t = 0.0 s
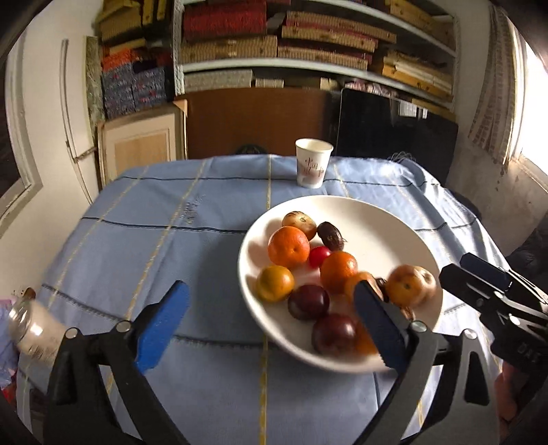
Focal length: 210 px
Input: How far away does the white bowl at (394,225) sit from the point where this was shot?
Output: 28.5 cm
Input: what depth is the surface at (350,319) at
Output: 15.9 cm
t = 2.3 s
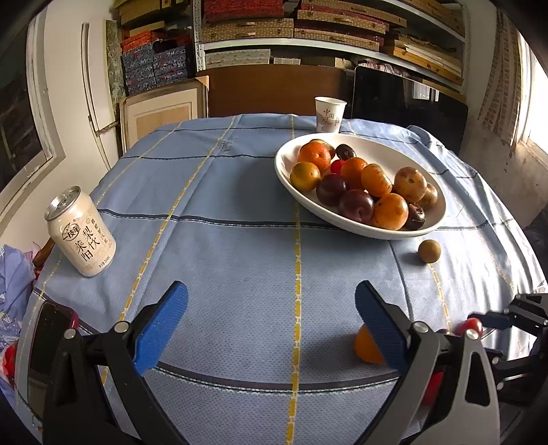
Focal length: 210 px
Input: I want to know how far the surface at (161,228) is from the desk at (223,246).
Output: 8.7 cm
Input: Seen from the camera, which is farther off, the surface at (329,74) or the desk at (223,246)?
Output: The surface at (329,74)
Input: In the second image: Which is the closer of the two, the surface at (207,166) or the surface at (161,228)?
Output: The surface at (161,228)
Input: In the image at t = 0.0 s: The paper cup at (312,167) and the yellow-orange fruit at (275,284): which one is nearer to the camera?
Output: The yellow-orange fruit
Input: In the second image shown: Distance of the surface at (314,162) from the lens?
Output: 26.8 cm
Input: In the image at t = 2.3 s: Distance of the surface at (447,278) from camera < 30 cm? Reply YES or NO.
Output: YES
